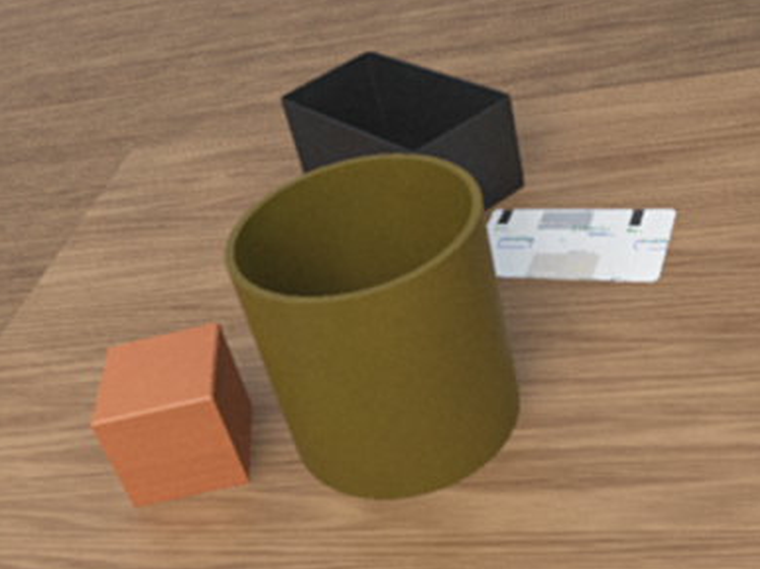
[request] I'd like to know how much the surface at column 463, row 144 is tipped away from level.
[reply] 90°.
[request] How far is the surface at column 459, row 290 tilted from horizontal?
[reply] 90°.
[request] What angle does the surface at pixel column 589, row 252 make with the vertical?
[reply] 90°.
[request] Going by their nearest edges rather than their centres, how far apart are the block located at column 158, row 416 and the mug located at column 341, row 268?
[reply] 1.8 centimetres.
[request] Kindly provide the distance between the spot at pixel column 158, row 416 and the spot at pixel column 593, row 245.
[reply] 21.1 centimetres.
